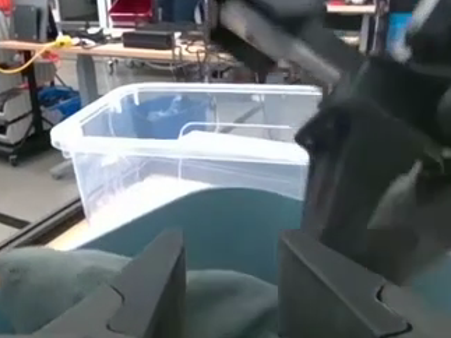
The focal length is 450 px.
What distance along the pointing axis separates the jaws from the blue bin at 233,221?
7.0 in
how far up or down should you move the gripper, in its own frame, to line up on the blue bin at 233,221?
down 3.1 in
